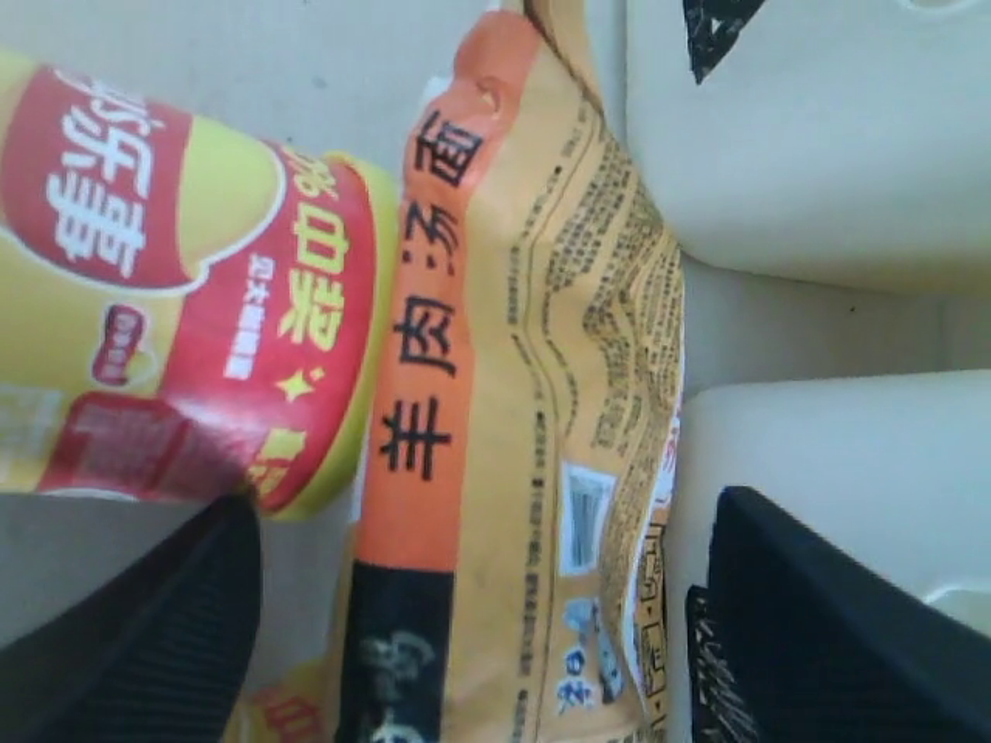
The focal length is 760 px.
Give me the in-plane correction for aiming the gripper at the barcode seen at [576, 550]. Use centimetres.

1.4 cm to the right / 0.2 cm down

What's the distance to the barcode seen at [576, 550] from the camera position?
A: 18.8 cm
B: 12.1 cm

B

